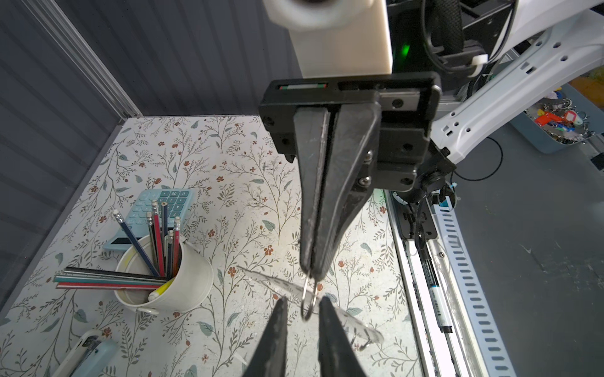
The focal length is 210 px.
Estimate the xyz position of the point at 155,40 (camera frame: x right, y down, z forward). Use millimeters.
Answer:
(-355, -334, 511)

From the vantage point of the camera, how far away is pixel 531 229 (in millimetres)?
424

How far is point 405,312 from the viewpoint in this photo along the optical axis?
0.359m

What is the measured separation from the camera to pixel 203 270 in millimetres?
360

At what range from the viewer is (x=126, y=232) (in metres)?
0.297

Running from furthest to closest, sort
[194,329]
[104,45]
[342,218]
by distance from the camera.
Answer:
[104,45] → [194,329] → [342,218]

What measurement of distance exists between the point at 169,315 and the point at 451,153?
52.9 cm

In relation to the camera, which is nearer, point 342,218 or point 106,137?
point 342,218

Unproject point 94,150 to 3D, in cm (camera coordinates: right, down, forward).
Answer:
(-56.0, -9.5, 57.1)

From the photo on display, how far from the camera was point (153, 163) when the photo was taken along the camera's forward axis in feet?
1.763

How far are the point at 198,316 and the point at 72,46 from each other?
651 millimetres

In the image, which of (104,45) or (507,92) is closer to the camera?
(507,92)

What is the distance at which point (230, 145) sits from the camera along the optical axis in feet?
1.842

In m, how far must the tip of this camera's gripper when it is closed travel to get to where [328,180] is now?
0.057

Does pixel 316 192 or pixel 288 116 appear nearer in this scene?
pixel 316 192

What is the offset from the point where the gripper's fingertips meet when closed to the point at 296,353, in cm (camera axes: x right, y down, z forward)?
(-0.8, 19.4, 24.1)

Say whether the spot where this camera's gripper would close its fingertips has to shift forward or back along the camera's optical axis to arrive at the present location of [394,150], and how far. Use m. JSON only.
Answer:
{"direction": "forward", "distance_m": 0.037}

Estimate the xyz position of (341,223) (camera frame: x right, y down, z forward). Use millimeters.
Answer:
(23, 19, 123)

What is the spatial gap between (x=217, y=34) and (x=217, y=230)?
42.6 centimetres

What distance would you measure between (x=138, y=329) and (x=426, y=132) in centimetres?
48.9

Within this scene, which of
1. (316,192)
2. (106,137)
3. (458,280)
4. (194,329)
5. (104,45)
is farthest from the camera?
(106,137)

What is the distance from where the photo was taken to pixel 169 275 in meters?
0.337

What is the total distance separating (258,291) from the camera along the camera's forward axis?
382 mm

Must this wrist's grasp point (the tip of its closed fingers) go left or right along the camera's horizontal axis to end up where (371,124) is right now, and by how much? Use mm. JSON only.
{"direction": "right", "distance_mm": 35}

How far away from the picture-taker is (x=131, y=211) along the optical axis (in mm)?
446

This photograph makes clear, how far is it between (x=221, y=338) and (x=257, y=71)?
0.570 meters

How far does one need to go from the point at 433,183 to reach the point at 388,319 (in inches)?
8.94
